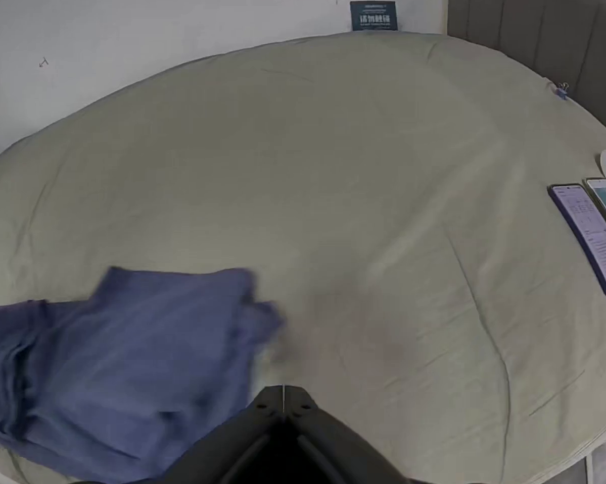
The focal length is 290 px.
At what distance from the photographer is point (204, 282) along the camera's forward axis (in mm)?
246

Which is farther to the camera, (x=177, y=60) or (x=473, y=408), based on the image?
(x=177, y=60)

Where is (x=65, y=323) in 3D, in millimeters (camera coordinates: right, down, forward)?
(-245, 80, 222)

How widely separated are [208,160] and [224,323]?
24.9 centimetres

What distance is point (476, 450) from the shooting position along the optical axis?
0.470 ft

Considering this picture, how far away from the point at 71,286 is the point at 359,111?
464 millimetres

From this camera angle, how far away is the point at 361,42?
71.0 centimetres

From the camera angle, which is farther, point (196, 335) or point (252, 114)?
point (252, 114)

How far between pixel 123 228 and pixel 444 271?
0.358 m

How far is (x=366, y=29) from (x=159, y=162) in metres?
0.945

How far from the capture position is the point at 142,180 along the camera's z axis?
1.215 feet

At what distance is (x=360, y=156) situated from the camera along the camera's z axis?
13.44 inches

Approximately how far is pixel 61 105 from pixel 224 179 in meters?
1.156

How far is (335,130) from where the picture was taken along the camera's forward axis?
38.4 cm

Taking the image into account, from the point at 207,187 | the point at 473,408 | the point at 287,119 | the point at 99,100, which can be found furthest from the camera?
the point at 99,100

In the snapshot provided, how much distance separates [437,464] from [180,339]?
0.710ft

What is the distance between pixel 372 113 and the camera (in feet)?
1.329

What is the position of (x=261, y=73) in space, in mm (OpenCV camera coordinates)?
(-91, -391, 591)

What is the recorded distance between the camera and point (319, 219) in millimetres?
284

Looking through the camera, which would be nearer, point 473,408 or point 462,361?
point 473,408

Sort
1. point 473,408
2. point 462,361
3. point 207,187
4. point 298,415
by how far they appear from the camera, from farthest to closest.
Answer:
1. point 207,187
2. point 462,361
3. point 473,408
4. point 298,415

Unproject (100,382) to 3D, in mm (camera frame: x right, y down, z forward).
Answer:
(-167, 114, 178)

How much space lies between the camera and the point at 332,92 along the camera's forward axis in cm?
46.9
